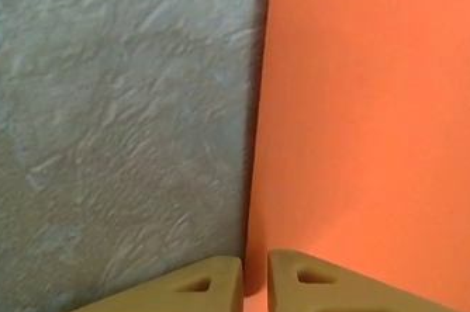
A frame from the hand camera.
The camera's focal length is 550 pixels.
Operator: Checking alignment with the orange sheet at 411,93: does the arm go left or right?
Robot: That's right.
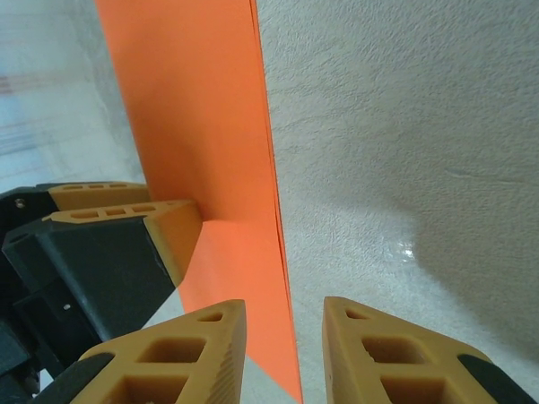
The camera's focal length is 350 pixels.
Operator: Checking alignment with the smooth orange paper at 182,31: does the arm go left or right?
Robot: That's left.
